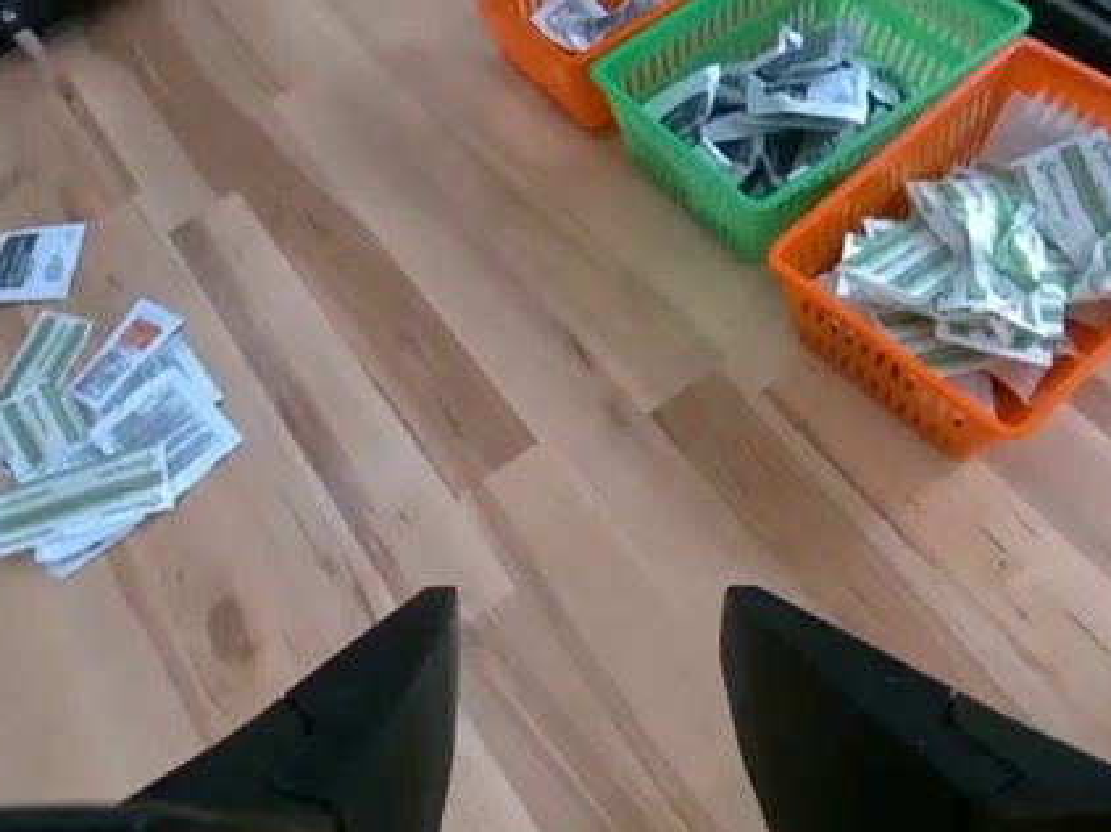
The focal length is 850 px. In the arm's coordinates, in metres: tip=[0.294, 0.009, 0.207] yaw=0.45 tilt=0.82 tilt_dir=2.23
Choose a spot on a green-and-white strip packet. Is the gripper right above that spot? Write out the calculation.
Green-and-white strip packet: at (98, 496)
Where the gripper would land: (682, 779)
Error right in the picture: about -0.253 m
Error up in the picture: about 0.124 m
Picture right, in the arm's axes = (cos(yaw), sin(yaw)) = (cos(0.45), sin(0.45)) = (0.900, 0.435)
Picture up, in the arm's axes = (-sin(yaw), cos(yaw)) = (-0.435, 0.900)
Move = error right * picture right + error up * picture up = -0.253 * (0.900, 0.435) + 0.124 * (-0.435, 0.900) = (-0.282, 0.002) m
Goal = tip + move = (0.294, 0.009) + (-0.282, 0.002) = (0.012, 0.011) m
Distance to move = sqrt((-0.282)^2 + 0.002^2) = 0.282 m
Lined up (within 0.02 m)? 0.282 >= 0.02, so no
